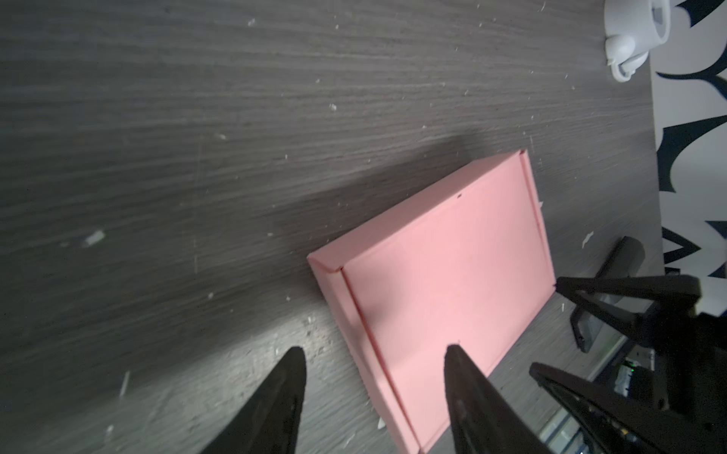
Prompt: how far sideways is the pink paper box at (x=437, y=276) from the tool tip
Response: 0.035 meters right

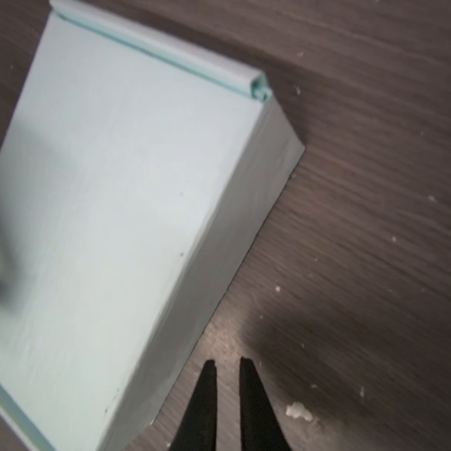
Prompt: how far sideways is the paper box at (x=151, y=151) from the tool tip
Response: 0.026 meters left

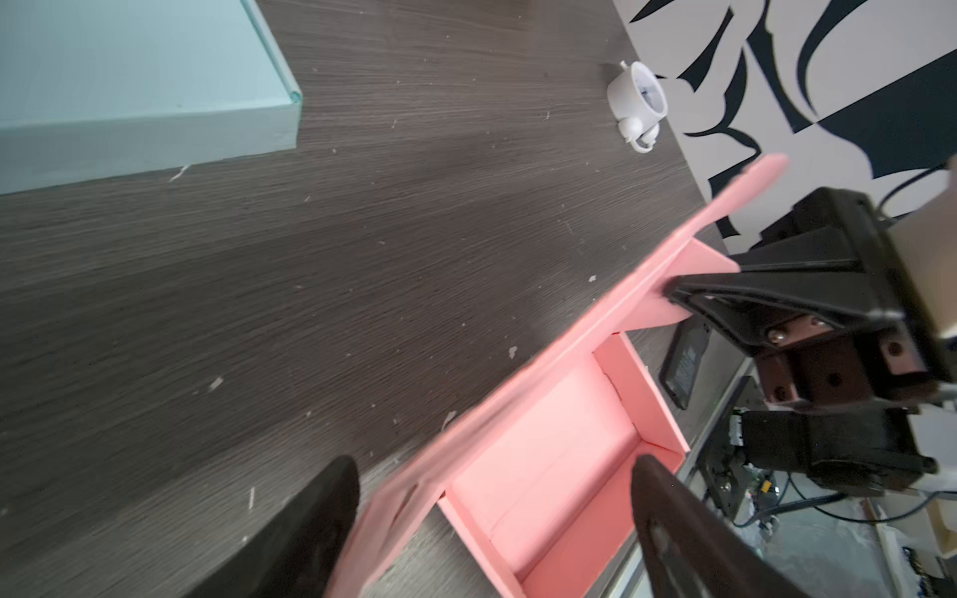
Prompt: how far sideways is the light blue box at (x=137, y=85) from the tool tip
Response: 0.162 meters left

